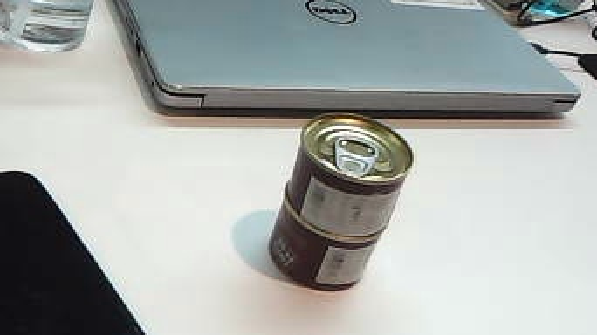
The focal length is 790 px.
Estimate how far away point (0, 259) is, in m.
0.359
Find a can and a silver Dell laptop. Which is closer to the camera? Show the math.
Can: pixel (353, 164), depth ≈ 36.8 cm
Silver Dell laptop: pixel (240, 25), depth ≈ 56.1 cm
Compare the depths: 36.8 < 56.1
Closer to the camera: can
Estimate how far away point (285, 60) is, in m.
0.536
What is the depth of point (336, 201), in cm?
36.8
